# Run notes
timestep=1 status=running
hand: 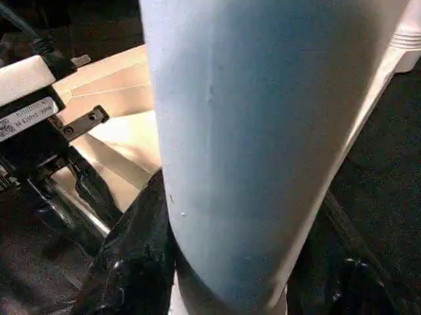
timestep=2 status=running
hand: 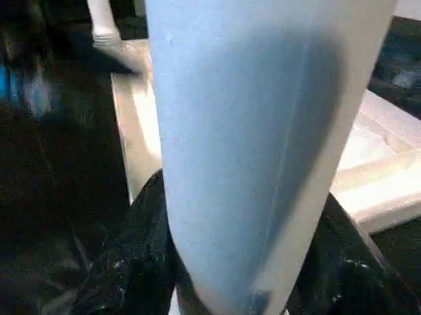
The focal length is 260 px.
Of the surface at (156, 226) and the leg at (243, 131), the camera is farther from the surface at (156, 226).
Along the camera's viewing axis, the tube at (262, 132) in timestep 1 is 45 mm out.
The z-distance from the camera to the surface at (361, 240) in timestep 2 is 66 mm.
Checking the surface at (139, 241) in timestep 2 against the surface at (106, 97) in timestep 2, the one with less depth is the surface at (139, 241) in timestep 2.
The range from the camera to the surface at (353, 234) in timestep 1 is 65 mm.
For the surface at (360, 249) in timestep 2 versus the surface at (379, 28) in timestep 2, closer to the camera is the surface at (379, 28) in timestep 2.
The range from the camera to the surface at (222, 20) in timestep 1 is 37 mm.
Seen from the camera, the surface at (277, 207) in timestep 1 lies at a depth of 55 mm.
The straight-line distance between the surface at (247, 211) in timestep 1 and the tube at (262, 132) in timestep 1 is 19 mm.
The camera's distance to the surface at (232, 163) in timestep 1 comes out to 49 mm.
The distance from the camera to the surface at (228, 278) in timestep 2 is 67 mm.
